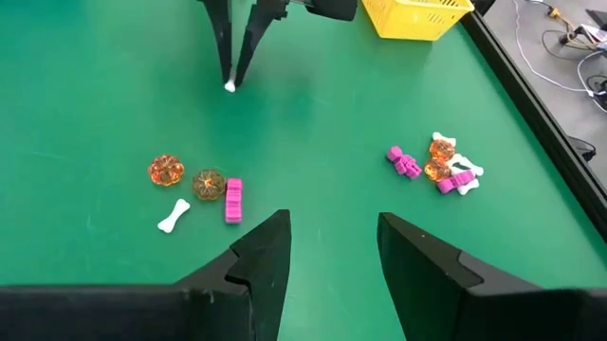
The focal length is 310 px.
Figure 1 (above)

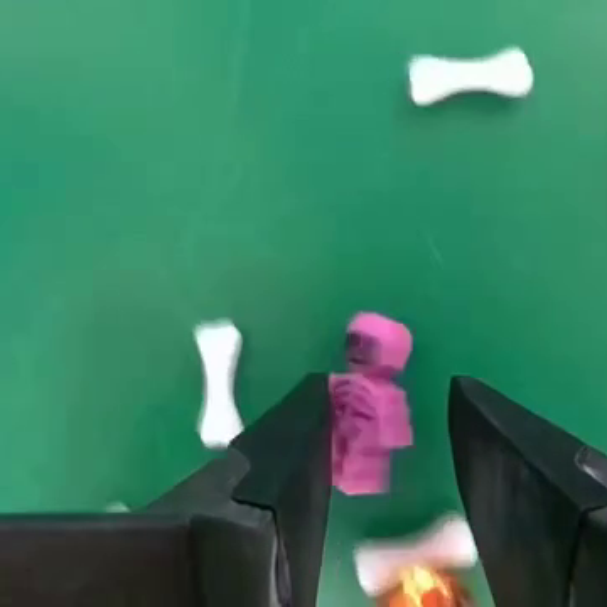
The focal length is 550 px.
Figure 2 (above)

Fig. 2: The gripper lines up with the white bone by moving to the right.
